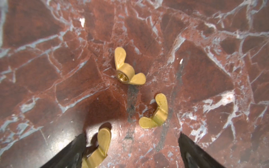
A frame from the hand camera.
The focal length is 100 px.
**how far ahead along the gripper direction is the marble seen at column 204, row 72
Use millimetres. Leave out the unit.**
44

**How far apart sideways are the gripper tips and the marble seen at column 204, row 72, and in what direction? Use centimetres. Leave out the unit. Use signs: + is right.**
+9

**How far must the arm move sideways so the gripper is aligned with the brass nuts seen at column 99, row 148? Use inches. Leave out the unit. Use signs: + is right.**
-1

